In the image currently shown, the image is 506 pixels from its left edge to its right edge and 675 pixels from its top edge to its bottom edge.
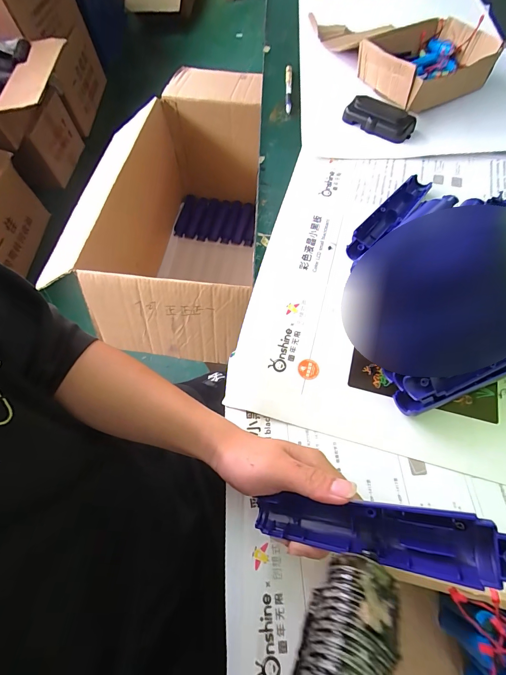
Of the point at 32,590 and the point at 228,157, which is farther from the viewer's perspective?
the point at 228,157

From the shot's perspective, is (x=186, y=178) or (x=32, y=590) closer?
(x=32, y=590)

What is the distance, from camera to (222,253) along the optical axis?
1.005 meters

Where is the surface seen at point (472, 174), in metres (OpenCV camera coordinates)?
(0.321, -0.238, 0.467)

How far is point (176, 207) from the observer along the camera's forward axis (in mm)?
1068

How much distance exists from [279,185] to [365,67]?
0.962 feet

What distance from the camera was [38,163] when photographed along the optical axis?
4.790 feet

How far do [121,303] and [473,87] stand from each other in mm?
712

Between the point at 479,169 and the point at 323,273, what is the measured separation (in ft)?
0.993

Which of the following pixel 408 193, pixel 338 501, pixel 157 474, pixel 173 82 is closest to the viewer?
pixel 338 501

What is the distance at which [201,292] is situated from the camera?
563 millimetres

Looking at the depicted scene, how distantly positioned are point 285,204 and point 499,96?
42.9 cm

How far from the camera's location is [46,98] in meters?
1.660

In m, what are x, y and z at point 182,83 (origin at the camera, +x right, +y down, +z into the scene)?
(-0.206, -0.745, 0.940)

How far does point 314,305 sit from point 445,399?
163 millimetres

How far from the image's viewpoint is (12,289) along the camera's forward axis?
286mm

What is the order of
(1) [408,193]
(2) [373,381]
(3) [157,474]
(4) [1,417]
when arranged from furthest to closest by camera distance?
(1) [408,193]
(3) [157,474]
(2) [373,381]
(4) [1,417]

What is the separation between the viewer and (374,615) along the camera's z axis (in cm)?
14.9

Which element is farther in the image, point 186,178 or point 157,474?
point 186,178

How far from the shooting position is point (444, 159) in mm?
483

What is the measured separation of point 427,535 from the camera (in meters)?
0.202

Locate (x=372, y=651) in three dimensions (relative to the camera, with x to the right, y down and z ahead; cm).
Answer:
(5.2, 13.8, 14.1)

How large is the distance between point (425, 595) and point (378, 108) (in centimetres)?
61.6
